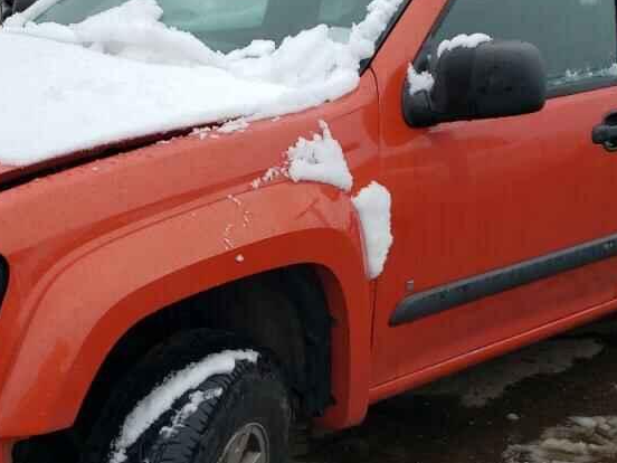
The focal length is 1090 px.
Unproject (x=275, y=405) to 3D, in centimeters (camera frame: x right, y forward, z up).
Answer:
(-8, 263, -42)

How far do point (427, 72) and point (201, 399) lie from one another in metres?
1.13

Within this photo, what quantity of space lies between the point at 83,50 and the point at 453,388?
2.04m

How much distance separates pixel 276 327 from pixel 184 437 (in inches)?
23.5

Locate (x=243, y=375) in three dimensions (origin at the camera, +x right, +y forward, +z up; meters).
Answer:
(-0.15, 2.50, -0.33)

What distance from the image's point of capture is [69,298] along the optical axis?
212 cm

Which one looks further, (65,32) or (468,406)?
(468,406)

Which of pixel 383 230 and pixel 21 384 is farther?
pixel 383 230

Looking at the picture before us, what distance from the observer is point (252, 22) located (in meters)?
3.24

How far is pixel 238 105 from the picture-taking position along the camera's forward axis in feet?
8.63

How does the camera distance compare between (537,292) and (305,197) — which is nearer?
(305,197)

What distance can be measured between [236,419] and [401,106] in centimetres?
96

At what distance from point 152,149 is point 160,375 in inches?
19.6

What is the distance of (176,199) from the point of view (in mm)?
2365

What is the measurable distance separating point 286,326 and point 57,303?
885 mm

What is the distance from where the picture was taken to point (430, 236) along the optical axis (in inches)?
119

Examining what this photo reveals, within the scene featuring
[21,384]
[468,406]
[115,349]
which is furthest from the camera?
[468,406]

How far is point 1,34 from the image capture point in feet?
11.2

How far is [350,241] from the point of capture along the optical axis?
107 inches

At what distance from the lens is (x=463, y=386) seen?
4.33 metres

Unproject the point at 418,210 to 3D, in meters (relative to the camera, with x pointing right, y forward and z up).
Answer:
(0.30, 2.96, 0.05)

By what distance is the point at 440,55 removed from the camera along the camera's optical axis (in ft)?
9.51

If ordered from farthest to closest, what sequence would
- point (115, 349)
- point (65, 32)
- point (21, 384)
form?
point (65, 32) > point (115, 349) > point (21, 384)
